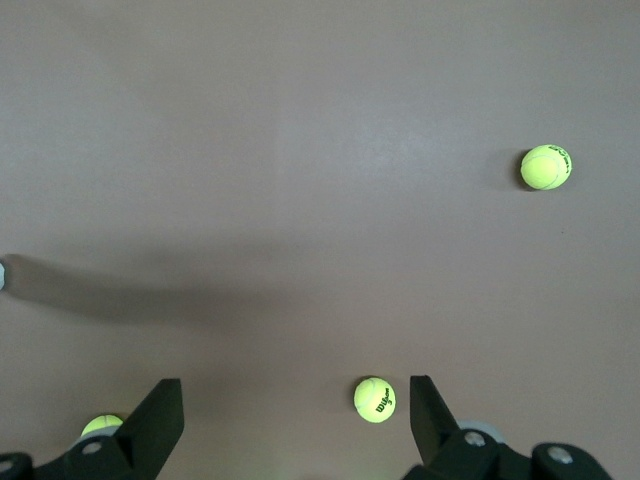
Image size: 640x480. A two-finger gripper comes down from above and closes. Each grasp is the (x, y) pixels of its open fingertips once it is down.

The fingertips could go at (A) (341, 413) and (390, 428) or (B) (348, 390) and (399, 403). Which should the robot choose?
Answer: B

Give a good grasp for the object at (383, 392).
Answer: [[348, 401], [399, 391]]

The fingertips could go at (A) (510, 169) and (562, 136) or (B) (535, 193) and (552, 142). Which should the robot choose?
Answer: B

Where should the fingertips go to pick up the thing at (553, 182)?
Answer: [[541, 195], [542, 139]]

